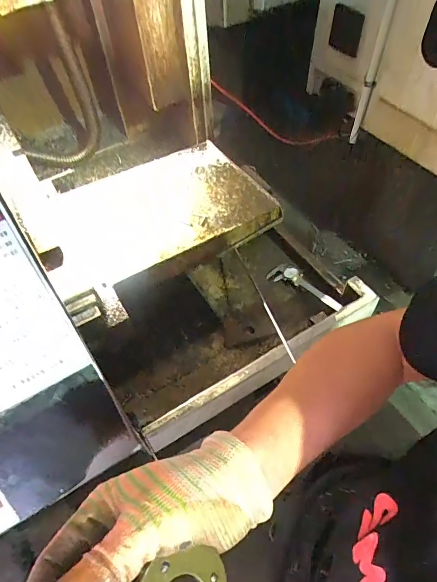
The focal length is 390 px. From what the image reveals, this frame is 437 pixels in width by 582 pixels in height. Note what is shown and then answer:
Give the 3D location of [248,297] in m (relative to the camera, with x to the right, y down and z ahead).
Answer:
(0.076, 0.018, 1.002)

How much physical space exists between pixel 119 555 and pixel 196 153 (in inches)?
37.24

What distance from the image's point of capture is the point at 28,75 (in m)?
1.20

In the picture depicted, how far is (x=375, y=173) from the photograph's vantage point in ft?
5.15

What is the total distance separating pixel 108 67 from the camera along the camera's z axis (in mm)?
1176

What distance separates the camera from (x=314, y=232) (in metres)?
1.91

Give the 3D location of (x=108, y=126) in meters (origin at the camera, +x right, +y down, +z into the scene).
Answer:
(-0.372, -0.557, 1.359)

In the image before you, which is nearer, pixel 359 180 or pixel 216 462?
pixel 216 462

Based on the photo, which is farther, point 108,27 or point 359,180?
point 359,180

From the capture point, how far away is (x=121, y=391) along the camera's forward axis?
0.87m

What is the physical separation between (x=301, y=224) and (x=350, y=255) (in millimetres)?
292

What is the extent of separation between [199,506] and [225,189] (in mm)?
790

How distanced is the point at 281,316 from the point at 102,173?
759 millimetres

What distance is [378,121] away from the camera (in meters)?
1.21

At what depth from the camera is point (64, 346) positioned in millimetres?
358

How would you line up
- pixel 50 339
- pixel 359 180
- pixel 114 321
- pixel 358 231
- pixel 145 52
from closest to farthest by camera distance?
pixel 50 339, pixel 114 321, pixel 145 52, pixel 359 180, pixel 358 231

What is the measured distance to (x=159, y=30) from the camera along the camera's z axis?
94.1 centimetres

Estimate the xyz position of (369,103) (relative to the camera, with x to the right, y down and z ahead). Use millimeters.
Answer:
(469, -578, 1229)

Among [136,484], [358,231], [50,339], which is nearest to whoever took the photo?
[136,484]

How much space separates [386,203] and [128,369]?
135.5 cm

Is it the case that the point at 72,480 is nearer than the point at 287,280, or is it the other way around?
the point at 72,480

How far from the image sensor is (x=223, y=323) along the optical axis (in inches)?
38.44

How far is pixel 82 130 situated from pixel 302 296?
937 mm
